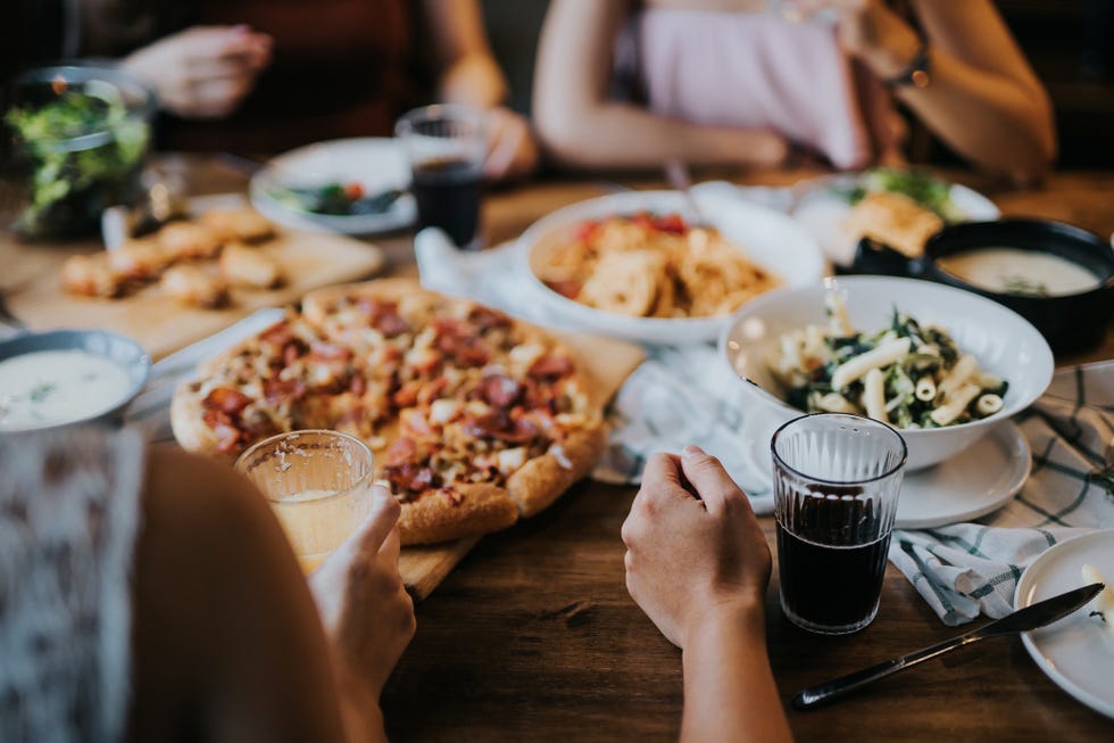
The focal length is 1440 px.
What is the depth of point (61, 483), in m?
0.594
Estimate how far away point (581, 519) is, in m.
0.958
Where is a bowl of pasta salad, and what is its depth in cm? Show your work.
Location: (888, 358)
Opposite edges: (720, 340), (1049, 374)
Span in the image = sqrt((1049 - 720)^2 + (374 - 340)^2) = 331 px
True span: about 22.6 cm
Distance = focal length * true span / span in the image = 1440 * 22.6 / 331 = 98.3 cm
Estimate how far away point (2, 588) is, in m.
0.586
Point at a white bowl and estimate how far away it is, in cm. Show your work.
Location: (874, 313)
Opposite edges: (724, 331), (1052, 363)
Span in the image = sqrt((1052 - 724)^2 + (363 - 331)^2) = 330 px
True span: about 23.1 cm
Distance = focal length * true span / span in the image = 1440 * 23.1 / 330 = 100.8 cm
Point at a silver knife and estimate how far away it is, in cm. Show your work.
Location: (986, 630)
Opposite edges: (792, 703), (1102, 587)
Span in the image = sqrt((1102 - 792)^2 + (703 - 587)^2) = 331 px
True span: about 18.9 cm
Distance = focal length * true span / span in the image = 1440 * 18.9 / 331 = 82.2 cm
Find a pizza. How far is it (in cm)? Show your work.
Location: (409, 402)
Opposite edges: (201, 364), (604, 436)
Span in the image = sqrt((604 - 201)^2 + (436 - 364)^2) = 409 px
True span: about 29.8 cm
Distance = focal length * true span / span in the image = 1440 * 29.8 / 409 = 104.9 cm
